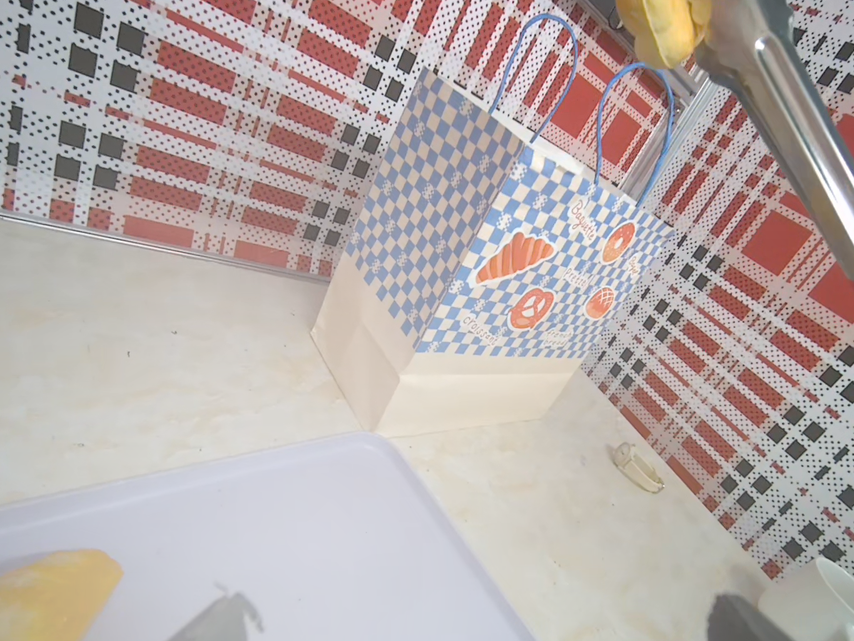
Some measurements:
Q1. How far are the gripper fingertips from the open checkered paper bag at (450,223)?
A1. 326mm

